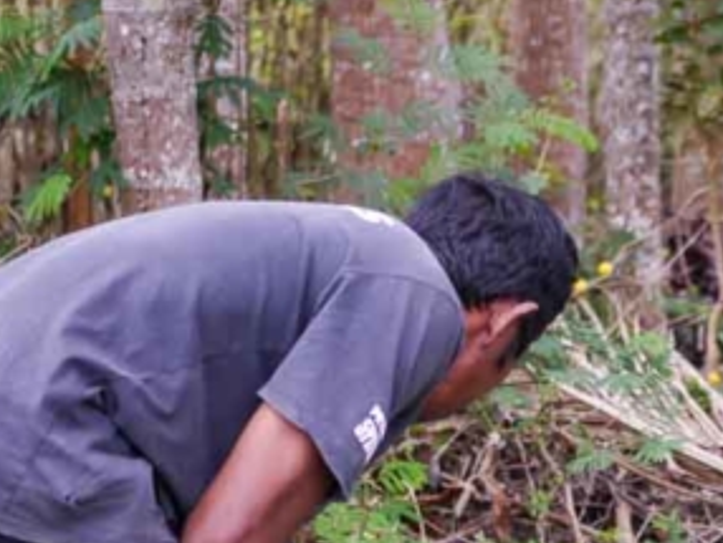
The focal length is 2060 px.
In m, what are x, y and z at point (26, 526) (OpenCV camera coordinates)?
(-0.42, 0.32, 2.61)

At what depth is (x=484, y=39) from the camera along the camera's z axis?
37.5 ft

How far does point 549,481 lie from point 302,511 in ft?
11.3

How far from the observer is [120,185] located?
568cm

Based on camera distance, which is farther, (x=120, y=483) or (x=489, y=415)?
(x=489, y=415)

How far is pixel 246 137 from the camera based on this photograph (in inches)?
250

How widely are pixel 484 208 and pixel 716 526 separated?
3.30 metres

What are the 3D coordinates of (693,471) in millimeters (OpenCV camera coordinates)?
(989, 594, 6055)

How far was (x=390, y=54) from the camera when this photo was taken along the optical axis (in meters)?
6.76

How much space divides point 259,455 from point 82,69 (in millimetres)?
3457

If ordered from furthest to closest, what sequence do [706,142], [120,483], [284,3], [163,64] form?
[706,142], [284,3], [163,64], [120,483]

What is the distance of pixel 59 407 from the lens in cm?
262

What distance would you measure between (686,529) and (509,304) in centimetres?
324

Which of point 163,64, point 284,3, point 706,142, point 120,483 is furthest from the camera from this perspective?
point 706,142

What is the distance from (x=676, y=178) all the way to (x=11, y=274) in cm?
735

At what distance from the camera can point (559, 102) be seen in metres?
7.76

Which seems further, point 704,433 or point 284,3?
point 284,3

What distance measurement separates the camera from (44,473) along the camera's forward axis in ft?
8.54

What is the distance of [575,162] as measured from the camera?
8141 millimetres

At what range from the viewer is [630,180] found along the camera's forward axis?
823 centimetres

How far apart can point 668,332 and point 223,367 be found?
14.7 feet

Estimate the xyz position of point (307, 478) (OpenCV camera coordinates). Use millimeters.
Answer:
(-68, 259, 2579)

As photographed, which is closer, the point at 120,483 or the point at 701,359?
the point at 120,483
